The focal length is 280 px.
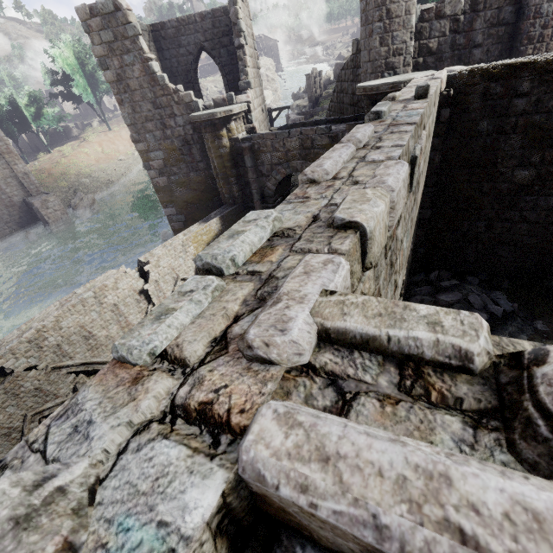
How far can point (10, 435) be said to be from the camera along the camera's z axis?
8.05 m

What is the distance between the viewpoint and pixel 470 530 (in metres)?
0.49

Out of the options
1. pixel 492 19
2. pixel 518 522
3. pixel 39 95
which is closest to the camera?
pixel 518 522

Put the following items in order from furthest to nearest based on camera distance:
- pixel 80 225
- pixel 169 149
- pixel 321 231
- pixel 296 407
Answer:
pixel 80 225 → pixel 169 149 → pixel 321 231 → pixel 296 407

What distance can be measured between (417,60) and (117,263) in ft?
77.0

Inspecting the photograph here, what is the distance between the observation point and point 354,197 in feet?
5.80

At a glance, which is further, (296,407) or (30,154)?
(30,154)

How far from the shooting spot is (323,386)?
0.84 metres

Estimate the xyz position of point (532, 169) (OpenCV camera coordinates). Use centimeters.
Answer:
(692, -288, 747)

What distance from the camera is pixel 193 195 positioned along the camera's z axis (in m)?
14.8

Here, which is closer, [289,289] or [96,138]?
[289,289]

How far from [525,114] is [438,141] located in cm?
191

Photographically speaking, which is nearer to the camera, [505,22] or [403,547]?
[403,547]

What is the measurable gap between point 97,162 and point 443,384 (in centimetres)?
5118

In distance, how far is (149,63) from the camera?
37.8 ft

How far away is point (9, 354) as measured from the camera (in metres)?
7.76

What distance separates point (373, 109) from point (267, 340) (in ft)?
14.6

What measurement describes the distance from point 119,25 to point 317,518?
1595 cm

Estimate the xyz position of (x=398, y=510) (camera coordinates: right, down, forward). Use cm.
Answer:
(23, 45, 53)

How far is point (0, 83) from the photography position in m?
72.4

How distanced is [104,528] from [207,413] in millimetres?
325

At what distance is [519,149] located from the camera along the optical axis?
7.38 meters

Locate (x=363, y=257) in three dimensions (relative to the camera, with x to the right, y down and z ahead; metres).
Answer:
(0.53, -0.12, 1.70)
